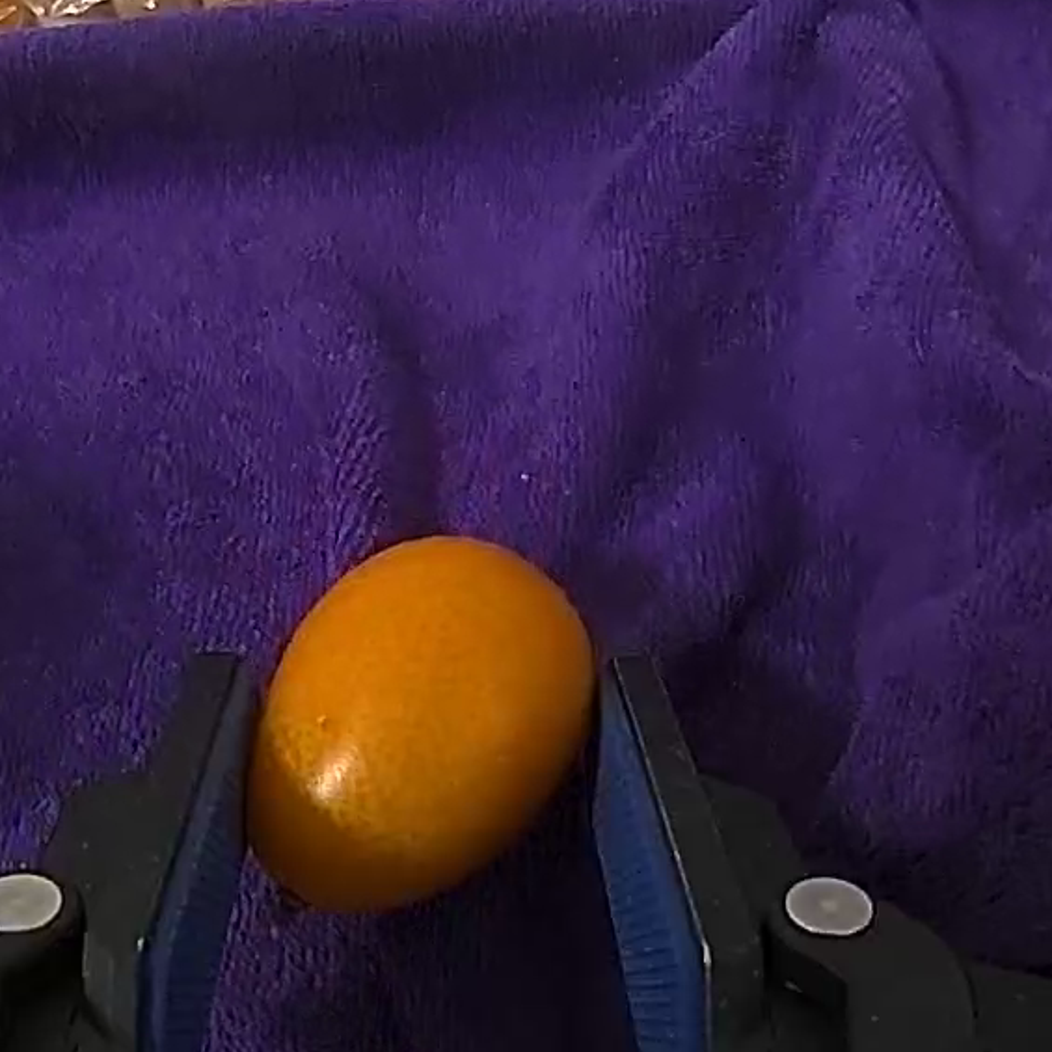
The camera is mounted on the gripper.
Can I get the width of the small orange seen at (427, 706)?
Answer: 4.1 cm.
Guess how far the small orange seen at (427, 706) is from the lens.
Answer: 10.4 cm.
